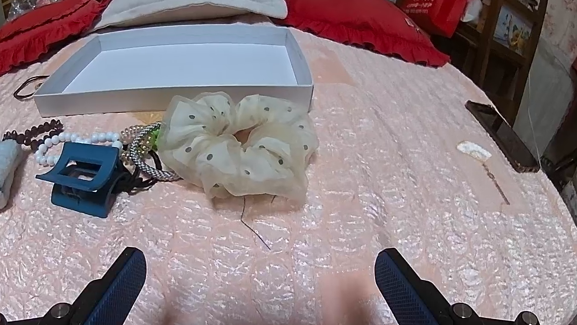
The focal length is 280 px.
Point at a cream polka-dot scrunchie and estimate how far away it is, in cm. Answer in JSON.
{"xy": [240, 145], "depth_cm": 18.8}
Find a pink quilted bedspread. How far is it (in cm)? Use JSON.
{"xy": [388, 177], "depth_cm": 23.0}
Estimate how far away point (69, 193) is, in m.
0.185
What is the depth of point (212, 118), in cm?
21.0
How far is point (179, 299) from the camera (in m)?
0.151
